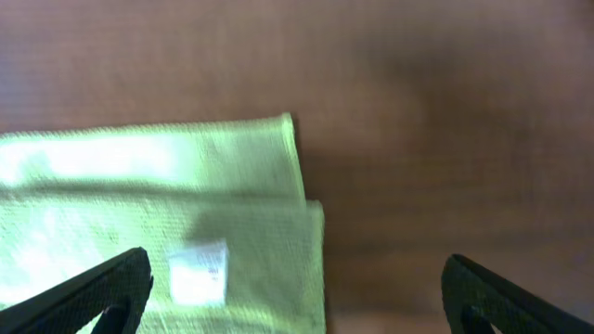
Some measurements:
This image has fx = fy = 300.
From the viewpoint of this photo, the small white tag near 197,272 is 13.5cm away.
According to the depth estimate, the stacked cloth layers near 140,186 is 14.8cm from the camera.
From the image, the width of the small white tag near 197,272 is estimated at 2.6cm.
